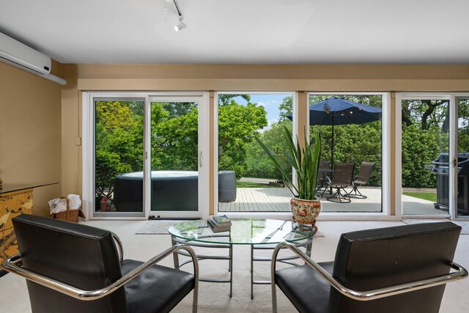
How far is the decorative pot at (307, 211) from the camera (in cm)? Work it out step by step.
Opposite edges: (315, 199), (316, 229)
Physical span ≈ 29.7 cm
Apparent span = √((316 - 315)² + (229 - 199)²) = 30 px
Focal length ≈ 250 px
Depth = focal length · physical span / apparent span = 250 · 29.7 / 30 = 247.5 cm
